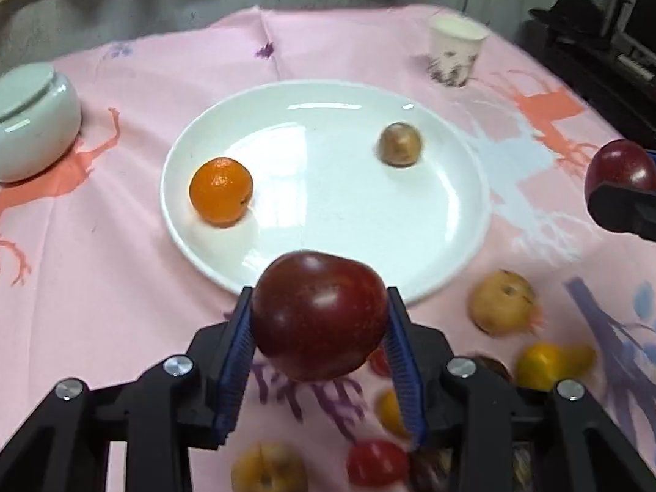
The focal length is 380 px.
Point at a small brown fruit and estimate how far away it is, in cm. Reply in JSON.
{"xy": [398, 143], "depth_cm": 31.1}
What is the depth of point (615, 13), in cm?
104.9
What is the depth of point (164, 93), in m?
0.384
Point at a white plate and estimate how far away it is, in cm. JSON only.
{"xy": [337, 234], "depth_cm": 27.4}
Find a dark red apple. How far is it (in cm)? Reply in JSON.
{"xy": [318, 312], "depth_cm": 9.1}
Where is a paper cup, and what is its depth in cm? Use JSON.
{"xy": [457, 57], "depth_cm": 39.3}
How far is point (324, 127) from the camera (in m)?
0.356
